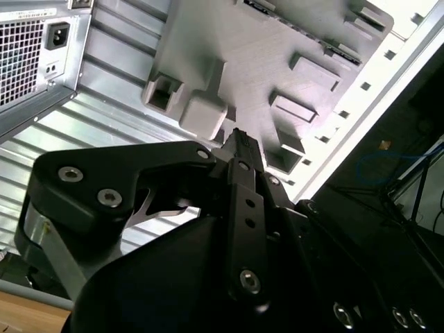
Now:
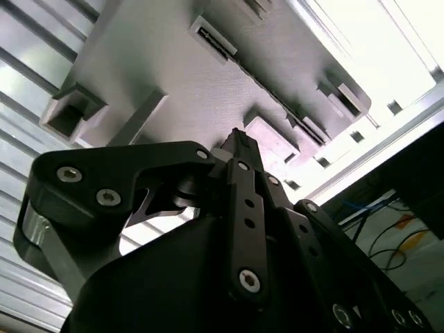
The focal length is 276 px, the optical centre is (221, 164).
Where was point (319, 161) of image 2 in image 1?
[361, 85]
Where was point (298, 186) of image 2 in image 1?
[348, 114]
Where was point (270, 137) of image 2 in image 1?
[315, 72]
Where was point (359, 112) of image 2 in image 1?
[384, 28]
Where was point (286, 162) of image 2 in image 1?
[332, 91]
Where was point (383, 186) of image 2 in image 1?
[437, 131]
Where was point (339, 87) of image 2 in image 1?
[361, 11]
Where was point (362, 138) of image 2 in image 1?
[394, 54]
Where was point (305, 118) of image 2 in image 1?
[340, 45]
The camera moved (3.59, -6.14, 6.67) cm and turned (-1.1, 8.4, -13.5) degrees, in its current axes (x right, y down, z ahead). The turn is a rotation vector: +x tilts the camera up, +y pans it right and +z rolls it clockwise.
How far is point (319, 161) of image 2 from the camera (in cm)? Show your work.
Same point in image 1: (361, 85)
Lens distortion: small
Without the rotation = (361, 85) rotated by (1.1, -8.4, 13.5) degrees = (328, 113)
Shift in y = 113 - 161 = -48 px
Pixels from centre = 113 - 164 = -51 px
Depth = (focal length * move down - pixels from centre * move ahead) / shift = (276 * (-6.14) - (-51) * 6.67) / (-48) = (-1694.64 - (-340.17)) / (-48) = -1354.47 / (-48) = 28.2 cm
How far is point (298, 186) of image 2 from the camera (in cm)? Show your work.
Same point in image 1: (348, 114)
Lens distortion: small
Without the rotation = (348, 114) rotated by (1.1, -8.4, 13.5) degrees = (310, 136)
Shift in y = 136 - 186 = -50 px
Pixels from centre = 136 - 164 = -28 px
Depth = (focal length * move down - pixels from centre * move ahead) / shift = (276 * (-6.14) - (-28) * 6.67) / (-50) = (-1694.64 - (-186.76)) / (-50) = -1507.88 / (-50) = 30.2 cm
